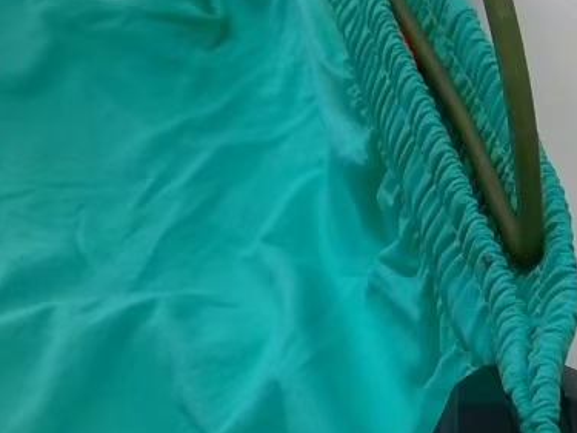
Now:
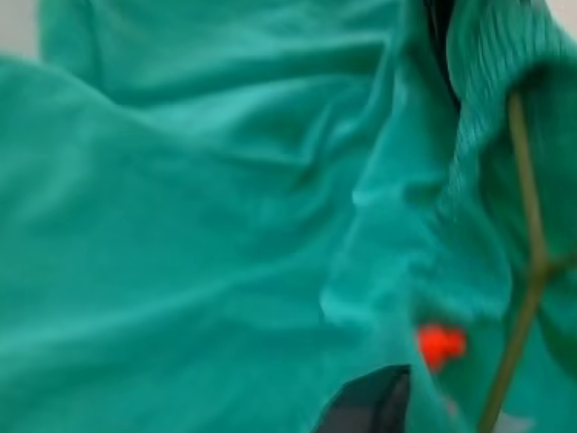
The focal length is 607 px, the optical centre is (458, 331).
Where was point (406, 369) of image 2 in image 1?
on the gripper
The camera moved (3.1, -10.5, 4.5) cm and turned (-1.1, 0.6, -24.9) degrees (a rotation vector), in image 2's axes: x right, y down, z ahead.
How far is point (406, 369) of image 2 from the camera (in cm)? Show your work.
Same point in image 1: it moves with the camera, so can't triangulate
Estimated depth ≈ 9.8 cm
